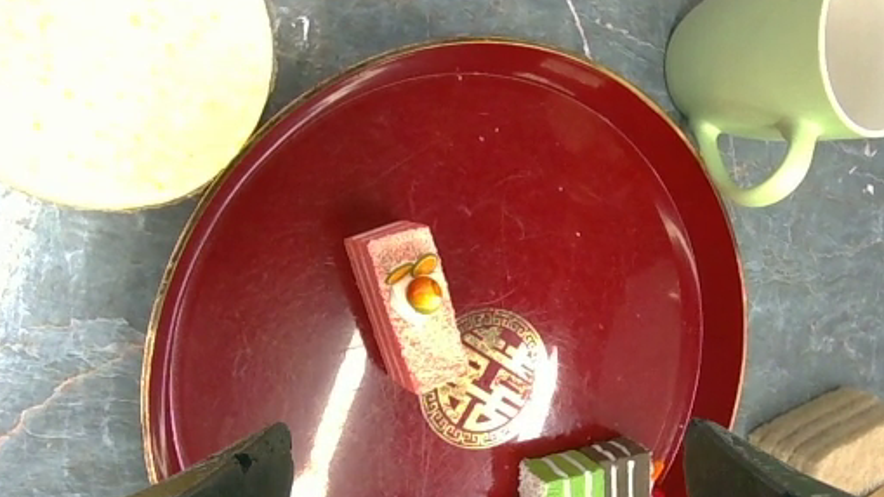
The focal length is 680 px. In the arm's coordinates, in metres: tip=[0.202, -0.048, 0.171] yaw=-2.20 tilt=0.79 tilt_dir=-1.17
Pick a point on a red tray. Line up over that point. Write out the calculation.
Red tray: pixel (624, 245)
Where the gripper would land: (314, 329)
Gap right in the picture ≈ 0.162 m
Gap up in the picture ≈ 0.030 m
Picture right, in the arm's axes = (cos(yaw), sin(yaw)) = (cos(-2.20), sin(-2.20)) = (-0.589, -0.808)
Picture up, in the arm's axes = (-sin(yaw), cos(yaw)) = (0.808, -0.589)
Move = gap right × picture right + gap up × picture up = 0.162 × (-0.589, -0.808) + 0.030 × (0.808, -0.589) = (-0.071, -0.149) m
New position = tip + move = (0.202, -0.048) + (-0.071, -0.149) = (0.131, -0.197) m
Length of the move = √((-0.071)² + (-0.149)²) = 0.165 m
Lined up already (within 0.02 m)? 0.165 ≥ 0.02, so no
